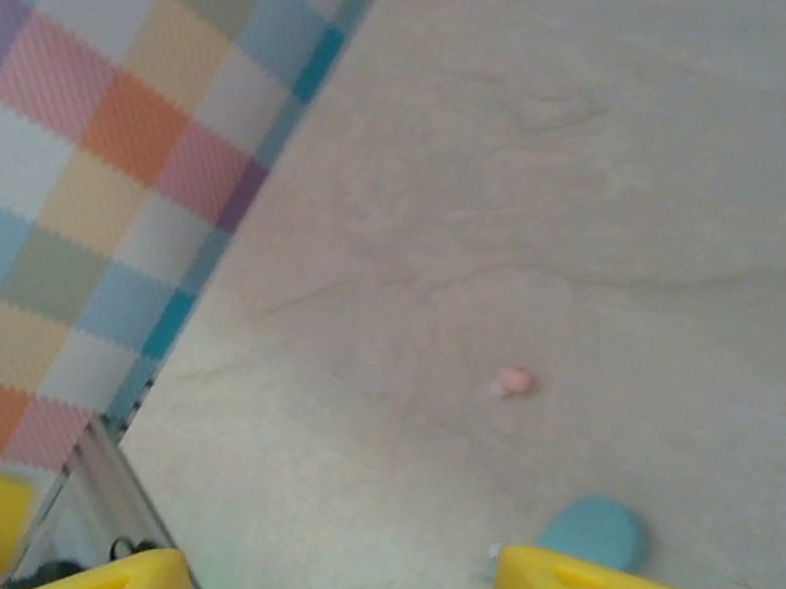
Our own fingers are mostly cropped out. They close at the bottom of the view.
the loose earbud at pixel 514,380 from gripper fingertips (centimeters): 32
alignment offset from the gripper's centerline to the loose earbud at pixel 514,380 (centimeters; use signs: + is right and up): [11, -13]
